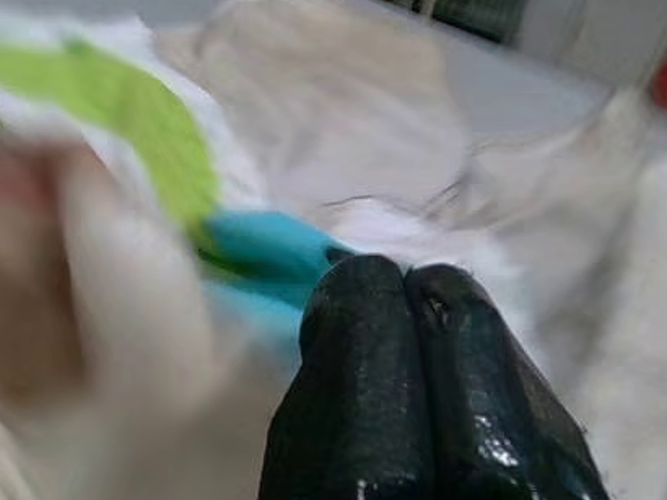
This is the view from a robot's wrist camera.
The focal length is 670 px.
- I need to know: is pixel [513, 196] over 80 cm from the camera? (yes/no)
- no
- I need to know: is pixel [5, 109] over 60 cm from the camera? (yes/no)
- no
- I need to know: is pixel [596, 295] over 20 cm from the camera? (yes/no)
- yes
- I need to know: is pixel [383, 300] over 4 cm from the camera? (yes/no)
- yes
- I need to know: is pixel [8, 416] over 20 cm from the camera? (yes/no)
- no
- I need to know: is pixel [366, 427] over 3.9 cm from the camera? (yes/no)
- yes
